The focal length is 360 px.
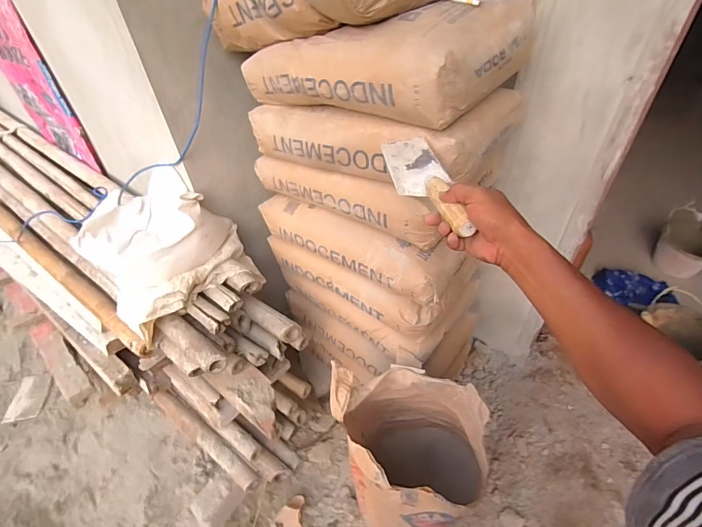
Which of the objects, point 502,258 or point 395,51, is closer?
point 502,258

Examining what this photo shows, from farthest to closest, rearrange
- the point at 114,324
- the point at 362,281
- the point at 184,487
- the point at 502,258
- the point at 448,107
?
the point at 184,487, the point at 114,324, the point at 362,281, the point at 448,107, the point at 502,258

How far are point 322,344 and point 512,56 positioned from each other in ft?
3.414

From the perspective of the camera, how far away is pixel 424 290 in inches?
32.52

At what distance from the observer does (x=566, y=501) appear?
3.812 ft

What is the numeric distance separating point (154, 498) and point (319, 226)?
3.807 feet

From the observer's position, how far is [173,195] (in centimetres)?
106.4

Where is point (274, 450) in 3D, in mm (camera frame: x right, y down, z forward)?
(-224, 550, 1099)

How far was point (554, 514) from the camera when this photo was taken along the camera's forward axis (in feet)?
3.823

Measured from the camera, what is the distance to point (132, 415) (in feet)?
5.098

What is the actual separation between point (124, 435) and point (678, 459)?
177.2 cm

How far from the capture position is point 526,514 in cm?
114.0

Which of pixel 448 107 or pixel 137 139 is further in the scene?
pixel 137 139

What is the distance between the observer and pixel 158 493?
1.344 m

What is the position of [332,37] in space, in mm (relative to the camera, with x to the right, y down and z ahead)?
(-36, -449, 720)

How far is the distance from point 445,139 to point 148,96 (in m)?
0.720

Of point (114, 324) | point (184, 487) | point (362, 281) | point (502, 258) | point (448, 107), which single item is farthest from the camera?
point (184, 487)

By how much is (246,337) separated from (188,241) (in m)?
0.309

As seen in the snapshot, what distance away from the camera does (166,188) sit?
1049 millimetres

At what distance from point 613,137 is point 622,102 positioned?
0.080 m

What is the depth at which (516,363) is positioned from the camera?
1.447 m

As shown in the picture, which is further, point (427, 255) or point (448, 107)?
point (427, 255)

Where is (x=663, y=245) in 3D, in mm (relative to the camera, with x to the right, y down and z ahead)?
(1650, -98, 1833)
